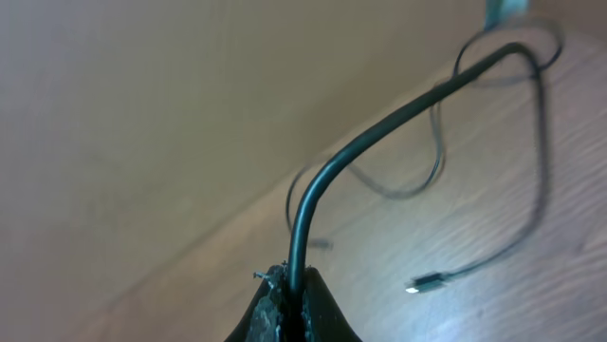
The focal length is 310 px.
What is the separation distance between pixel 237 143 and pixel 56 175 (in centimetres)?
28.9

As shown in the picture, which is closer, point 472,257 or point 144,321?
point 472,257

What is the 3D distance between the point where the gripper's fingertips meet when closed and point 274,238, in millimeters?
524

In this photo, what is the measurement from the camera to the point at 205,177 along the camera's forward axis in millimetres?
592

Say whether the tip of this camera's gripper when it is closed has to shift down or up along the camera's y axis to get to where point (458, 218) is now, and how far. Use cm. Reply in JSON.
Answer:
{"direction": "down", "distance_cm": 3.9}

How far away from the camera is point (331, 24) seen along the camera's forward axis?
0.473 m

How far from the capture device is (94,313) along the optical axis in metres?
0.736

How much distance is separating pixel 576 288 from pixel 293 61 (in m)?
0.485

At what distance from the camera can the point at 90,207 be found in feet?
1.777

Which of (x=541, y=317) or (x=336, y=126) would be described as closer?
(x=541, y=317)

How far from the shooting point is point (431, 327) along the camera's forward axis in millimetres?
419

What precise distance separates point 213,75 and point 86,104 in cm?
18.2

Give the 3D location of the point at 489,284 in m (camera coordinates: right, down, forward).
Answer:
(0.255, 0.155, 0.410)

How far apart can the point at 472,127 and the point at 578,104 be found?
0.465 ft

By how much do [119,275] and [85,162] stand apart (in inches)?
12.53

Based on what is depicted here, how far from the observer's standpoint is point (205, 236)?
2.284ft

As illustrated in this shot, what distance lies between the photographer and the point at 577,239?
1.274 feet

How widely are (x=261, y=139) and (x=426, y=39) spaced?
35.2 centimetres

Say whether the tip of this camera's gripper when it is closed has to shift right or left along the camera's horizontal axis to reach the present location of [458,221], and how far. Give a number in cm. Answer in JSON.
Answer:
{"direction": "right", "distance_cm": 23.9}

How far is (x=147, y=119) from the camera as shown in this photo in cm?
47.8

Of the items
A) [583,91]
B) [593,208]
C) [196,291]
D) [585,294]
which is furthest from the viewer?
[196,291]

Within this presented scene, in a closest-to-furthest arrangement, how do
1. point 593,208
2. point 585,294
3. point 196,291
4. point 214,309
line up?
point 585,294 < point 593,208 < point 214,309 < point 196,291

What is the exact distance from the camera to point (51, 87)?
1.323ft

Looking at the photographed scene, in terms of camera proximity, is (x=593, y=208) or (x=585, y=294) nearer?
(x=585, y=294)

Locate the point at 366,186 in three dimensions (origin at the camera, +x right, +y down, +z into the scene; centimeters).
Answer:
(12.1, 3.1, 56.4)

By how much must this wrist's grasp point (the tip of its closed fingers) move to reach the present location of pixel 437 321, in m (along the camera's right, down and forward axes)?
(0.188, 0.174, 0.324)

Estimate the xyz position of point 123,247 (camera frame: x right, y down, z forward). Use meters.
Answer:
(-0.367, 0.162, 0.633)
